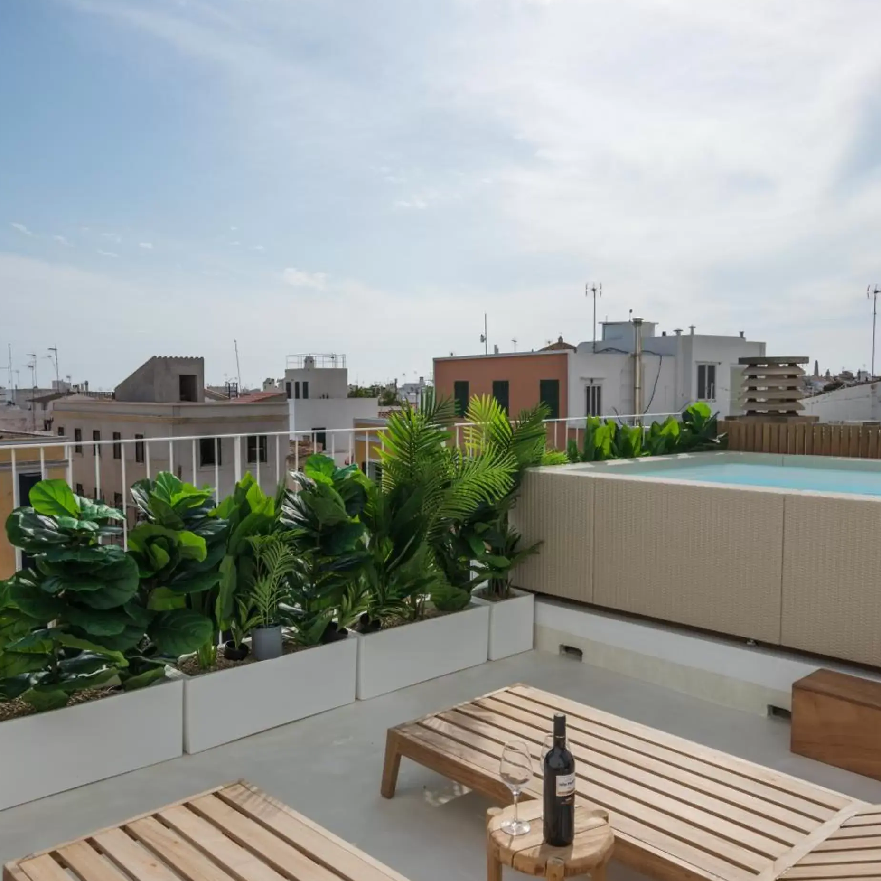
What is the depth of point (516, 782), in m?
2.123
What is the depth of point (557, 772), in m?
2.105
